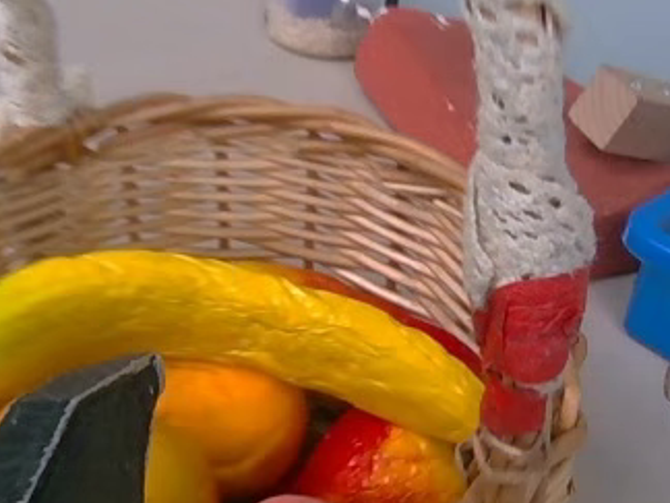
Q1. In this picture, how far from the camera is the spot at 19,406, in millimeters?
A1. 76 mm.

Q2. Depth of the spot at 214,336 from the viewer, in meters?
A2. 0.230 m.

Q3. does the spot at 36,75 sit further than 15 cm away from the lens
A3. Yes.

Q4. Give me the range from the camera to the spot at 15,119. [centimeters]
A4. 25.6 cm.

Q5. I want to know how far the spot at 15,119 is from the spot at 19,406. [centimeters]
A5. 20.0 cm.

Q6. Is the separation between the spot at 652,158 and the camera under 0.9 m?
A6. Yes.

